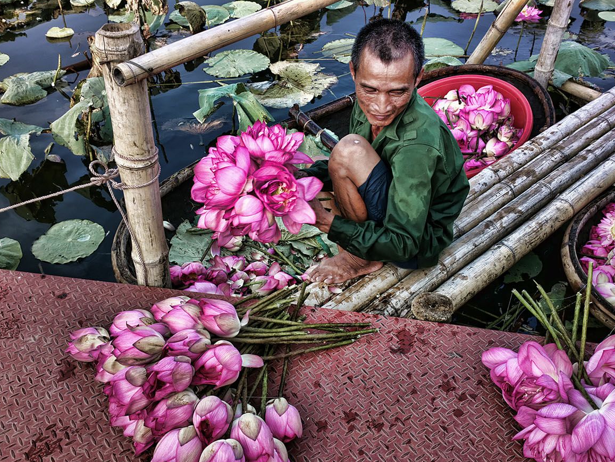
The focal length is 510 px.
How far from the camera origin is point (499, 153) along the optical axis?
9.64 ft

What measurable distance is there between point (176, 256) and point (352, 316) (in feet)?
3.76

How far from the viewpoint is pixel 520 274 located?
2542mm

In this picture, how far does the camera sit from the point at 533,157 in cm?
265

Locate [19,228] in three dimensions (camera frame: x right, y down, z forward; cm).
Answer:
(-168, -1, 303)

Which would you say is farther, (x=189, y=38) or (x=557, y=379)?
(x=189, y=38)

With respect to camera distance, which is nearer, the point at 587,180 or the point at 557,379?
the point at 557,379

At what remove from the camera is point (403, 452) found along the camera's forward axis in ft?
4.24

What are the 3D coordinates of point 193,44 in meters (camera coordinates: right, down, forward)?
(-0.33, -0.53, 1.49)

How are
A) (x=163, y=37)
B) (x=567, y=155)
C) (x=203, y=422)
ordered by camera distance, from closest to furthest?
(x=203, y=422) < (x=567, y=155) < (x=163, y=37)

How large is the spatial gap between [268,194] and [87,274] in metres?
1.77

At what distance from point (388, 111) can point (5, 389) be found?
1433 mm

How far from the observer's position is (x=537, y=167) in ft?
8.35

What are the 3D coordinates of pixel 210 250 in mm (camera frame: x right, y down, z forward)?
(-464, 96, 2447)

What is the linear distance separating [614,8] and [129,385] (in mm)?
6085

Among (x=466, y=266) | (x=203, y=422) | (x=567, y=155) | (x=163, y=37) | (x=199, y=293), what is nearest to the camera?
(x=203, y=422)

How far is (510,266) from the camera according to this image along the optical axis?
2168mm

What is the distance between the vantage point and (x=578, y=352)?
1468 mm

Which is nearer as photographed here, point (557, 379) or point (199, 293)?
point (557, 379)

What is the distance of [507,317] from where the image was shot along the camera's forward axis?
7.32 ft

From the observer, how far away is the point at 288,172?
4.59 ft

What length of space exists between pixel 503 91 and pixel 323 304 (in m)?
2.00

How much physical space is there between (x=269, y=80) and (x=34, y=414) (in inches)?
133
